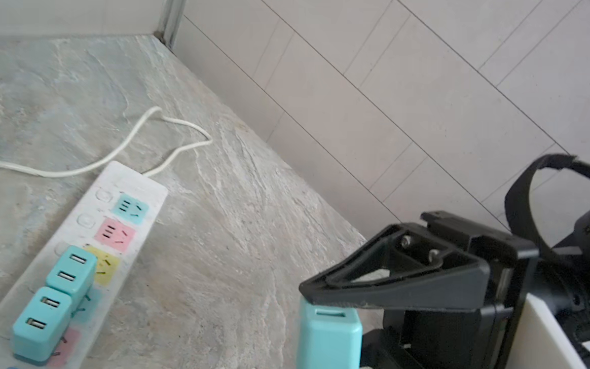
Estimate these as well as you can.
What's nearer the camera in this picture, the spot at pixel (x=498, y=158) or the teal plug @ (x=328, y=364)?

In this photo, of the spot at pixel (x=498, y=158) and the teal plug @ (x=328, y=364), the one closer to the camera is the teal plug @ (x=328, y=364).

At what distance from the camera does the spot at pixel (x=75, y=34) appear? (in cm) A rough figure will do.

In this image, the depth of the spot at pixel (x=75, y=34) is roughly 61 cm.

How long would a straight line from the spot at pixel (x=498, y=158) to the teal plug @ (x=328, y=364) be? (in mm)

The estimated distance from the teal plug @ (x=328, y=364) to the spot at pixel (x=498, y=158) is 592 mm.

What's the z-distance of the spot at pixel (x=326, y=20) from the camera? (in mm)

The camera is separated from the spot at pixel (x=326, y=20) by 673 mm.

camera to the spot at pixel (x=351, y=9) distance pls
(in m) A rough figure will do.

Seen from the camera, the spot at pixel (x=351, y=9) lies at a depth of 0.65 m.

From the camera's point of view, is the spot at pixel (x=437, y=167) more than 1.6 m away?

No

